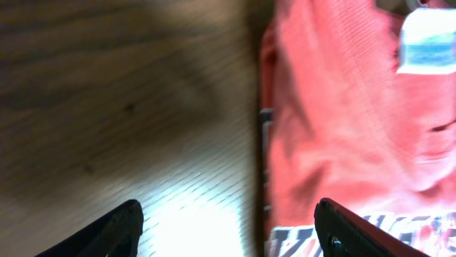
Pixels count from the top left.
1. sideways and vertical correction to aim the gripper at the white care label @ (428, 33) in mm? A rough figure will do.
That's 121mm right and 63mm up.
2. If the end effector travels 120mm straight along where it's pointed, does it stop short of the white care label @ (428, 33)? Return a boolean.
false
